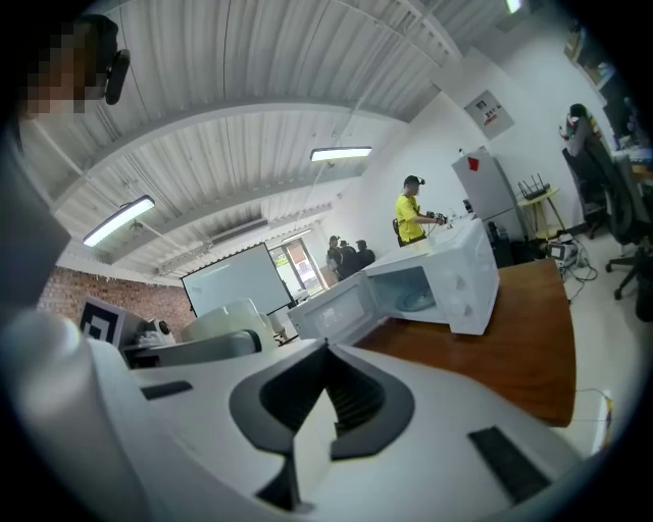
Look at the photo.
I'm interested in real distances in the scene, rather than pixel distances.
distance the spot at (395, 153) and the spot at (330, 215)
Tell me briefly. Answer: Close to 2.75 m.
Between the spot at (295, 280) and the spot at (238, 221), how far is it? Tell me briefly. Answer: Around 2.20 m, point to point.
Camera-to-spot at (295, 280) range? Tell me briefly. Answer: 4.36 m from the camera.
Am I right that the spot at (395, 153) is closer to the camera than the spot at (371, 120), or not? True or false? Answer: False.
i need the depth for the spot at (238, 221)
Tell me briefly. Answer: It's about 3.27 m away.
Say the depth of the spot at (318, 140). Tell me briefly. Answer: Looks like 2.12 m.
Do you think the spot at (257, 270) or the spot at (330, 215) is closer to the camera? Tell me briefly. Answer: The spot at (257, 270) is the nearer one.
